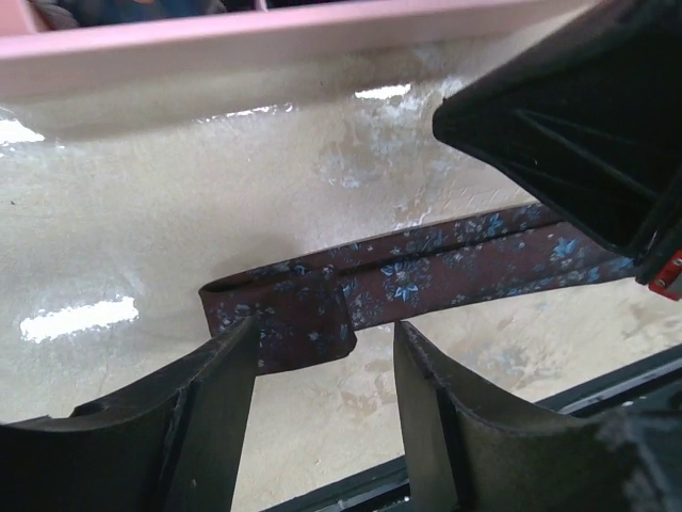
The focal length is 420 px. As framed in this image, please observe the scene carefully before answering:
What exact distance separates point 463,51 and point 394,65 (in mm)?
42

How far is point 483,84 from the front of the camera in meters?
0.133

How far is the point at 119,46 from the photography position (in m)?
0.105

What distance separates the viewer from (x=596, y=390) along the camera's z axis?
1.019ft

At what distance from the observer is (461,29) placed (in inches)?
7.64

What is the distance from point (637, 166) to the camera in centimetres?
10.5

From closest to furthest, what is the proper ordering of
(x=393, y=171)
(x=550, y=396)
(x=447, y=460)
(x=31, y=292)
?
1. (x=447, y=460)
2. (x=31, y=292)
3. (x=393, y=171)
4. (x=550, y=396)

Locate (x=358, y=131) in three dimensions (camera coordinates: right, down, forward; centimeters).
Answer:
(0.6, -6.6, 21.5)

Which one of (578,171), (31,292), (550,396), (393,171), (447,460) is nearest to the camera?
(447,460)

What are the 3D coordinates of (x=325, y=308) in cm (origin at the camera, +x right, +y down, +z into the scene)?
(-0.9, 2.1, 17.4)

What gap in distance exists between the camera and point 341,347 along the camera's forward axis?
0.177 metres

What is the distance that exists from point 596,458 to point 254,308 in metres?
0.149

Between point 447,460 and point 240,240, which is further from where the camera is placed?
point 240,240

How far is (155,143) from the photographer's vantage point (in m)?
0.186

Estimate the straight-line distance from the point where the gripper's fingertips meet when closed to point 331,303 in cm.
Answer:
2.7

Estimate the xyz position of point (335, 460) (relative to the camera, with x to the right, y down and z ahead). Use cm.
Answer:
(-0.8, 12.1, 24.9)

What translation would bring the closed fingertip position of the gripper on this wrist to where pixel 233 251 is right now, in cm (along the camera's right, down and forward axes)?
(-4.8, -2.9, 5.8)

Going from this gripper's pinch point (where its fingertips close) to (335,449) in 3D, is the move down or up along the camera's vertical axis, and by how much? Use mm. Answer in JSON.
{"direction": "down", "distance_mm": 89}

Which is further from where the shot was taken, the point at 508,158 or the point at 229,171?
the point at 229,171

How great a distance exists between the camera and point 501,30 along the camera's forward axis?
220 mm

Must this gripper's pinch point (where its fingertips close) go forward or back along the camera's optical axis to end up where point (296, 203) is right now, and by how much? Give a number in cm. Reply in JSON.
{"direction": "forward", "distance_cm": 6.4}

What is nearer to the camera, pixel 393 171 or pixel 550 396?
pixel 393 171

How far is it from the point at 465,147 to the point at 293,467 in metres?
0.200

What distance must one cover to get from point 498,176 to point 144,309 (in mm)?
207

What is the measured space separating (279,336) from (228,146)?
0.305 feet

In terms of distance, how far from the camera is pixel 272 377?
0.741 ft

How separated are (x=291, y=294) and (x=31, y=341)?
12.2 cm
